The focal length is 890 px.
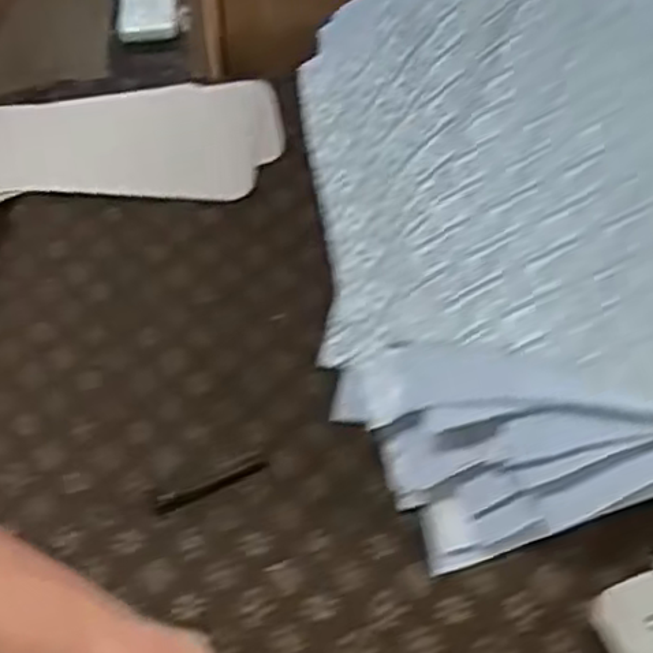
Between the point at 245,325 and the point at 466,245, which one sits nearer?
the point at 466,245

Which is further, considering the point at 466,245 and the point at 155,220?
the point at 155,220

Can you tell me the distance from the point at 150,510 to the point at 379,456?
0.178 metres

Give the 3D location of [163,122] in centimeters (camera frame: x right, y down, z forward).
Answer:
(-16.8, -20.9, 91.1)

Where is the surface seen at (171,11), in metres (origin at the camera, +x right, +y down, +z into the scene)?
(-0.188, -0.380, 1.077)

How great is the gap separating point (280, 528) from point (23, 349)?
27.8 cm

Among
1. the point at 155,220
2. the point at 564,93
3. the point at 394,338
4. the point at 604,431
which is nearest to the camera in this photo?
the point at 604,431

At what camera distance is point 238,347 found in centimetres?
76.1

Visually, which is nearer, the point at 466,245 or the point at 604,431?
the point at 604,431

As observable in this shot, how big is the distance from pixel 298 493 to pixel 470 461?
13.8 cm

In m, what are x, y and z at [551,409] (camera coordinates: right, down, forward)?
(0.146, 0.054, 0.587)

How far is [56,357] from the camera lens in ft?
2.421

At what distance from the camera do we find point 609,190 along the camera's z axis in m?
0.673

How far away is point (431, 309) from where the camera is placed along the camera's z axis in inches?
25.42

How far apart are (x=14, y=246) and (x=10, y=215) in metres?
0.035

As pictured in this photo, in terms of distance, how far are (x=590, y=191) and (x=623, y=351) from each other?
0.142 metres

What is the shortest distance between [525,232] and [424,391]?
14.4cm

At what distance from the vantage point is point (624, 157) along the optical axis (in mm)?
687

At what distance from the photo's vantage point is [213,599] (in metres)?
0.629

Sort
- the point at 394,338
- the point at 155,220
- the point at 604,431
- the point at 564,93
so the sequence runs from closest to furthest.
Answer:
the point at 604,431
the point at 394,338
the point at 564,93
the point at 155,220

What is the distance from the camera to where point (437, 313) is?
0.641 meters

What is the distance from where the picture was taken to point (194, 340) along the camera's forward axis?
30.04 inches

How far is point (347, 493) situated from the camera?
0.675 m
